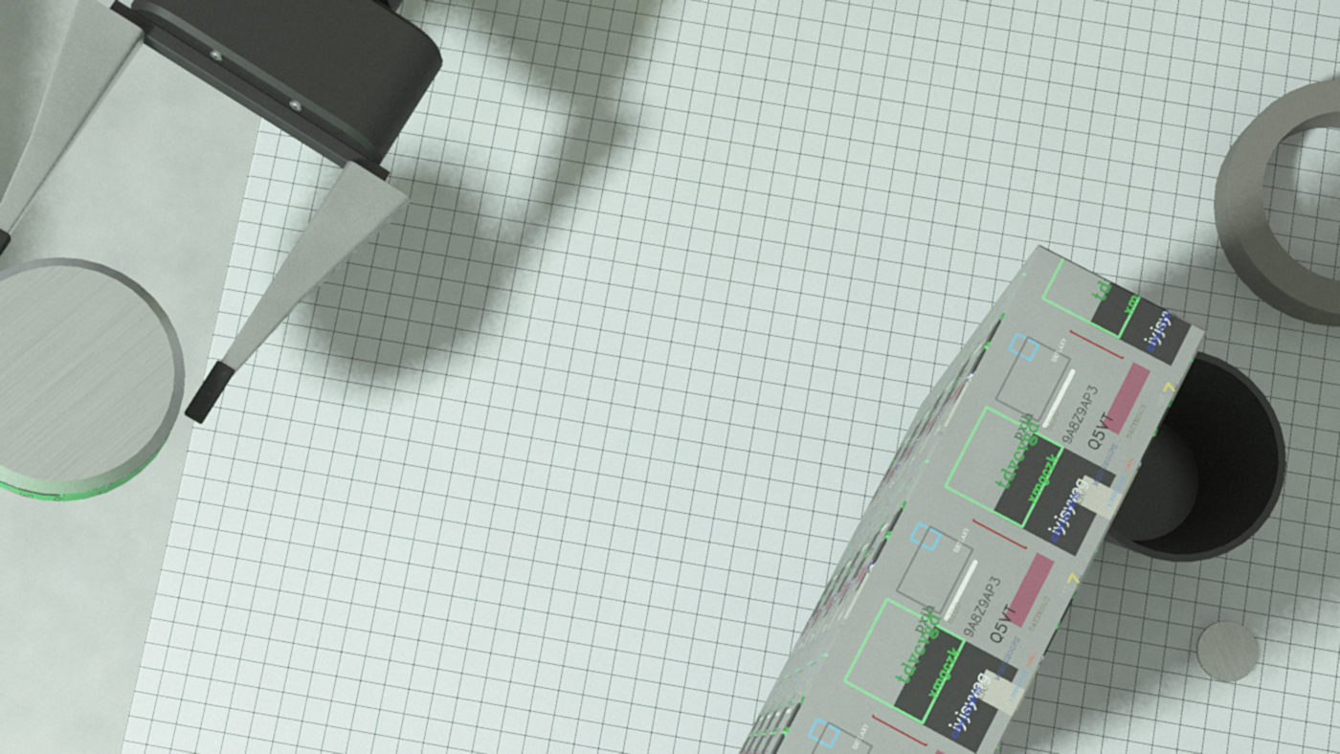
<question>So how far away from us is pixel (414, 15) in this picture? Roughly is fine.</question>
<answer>Seen from the camera, pixel (414, 15) lies at a depth of 90 cm.</answer>
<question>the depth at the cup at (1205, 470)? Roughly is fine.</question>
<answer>The distance between the lens and the cup at (1205, 470) is 85 cm.</answer>
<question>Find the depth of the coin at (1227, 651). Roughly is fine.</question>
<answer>From the look of it, the coin at (1227, 651) is 84 cm from the camera.</answer>
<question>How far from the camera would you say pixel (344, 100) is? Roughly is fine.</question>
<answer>The camera's distance to pixel (344, 100) comes out to 75 cm.</answer>
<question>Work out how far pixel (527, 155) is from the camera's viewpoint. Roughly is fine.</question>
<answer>Pixel (527, 155) is at a depth of 89 cm.</answer>
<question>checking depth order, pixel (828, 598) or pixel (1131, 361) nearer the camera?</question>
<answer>Out of pixel (828, 598) and pixel (1131, 361), closest to the camera is pixel (1131, 361).</answer>
